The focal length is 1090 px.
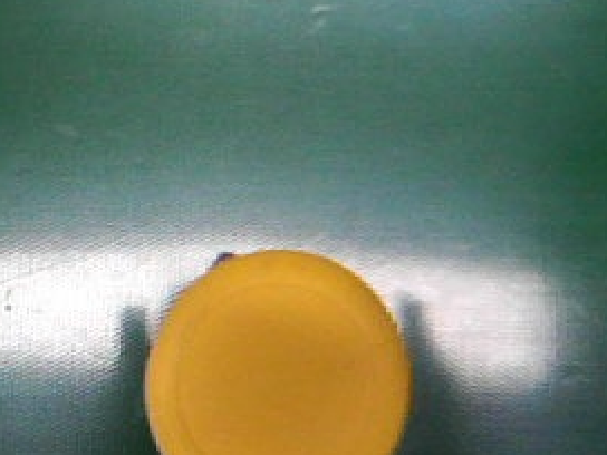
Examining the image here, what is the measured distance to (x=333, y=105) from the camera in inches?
9.35

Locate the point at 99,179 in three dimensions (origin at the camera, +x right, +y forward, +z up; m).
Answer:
(-0.044, 0.236, 0.010)

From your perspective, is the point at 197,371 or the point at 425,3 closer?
the point at 197,371

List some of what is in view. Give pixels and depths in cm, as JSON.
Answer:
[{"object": "yellow button", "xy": [280, 382], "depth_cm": 15.1}]

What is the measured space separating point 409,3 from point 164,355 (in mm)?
117

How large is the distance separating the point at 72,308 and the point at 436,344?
0.252ft

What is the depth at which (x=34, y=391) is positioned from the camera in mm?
232

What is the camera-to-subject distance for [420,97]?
238 mm

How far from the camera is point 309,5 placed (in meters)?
0.239

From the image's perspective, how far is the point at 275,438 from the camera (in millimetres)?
150

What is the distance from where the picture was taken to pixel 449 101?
0.238 m

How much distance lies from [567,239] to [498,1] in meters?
0.054

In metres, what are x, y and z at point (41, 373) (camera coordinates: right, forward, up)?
(-0.055, 0.232, -0.030)

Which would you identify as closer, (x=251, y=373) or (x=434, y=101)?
(x=251, y=373)

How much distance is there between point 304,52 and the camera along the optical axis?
0.238 meters

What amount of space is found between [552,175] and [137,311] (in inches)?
3.67

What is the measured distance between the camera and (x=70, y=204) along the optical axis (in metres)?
0.235

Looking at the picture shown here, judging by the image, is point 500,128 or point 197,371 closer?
point 197,371
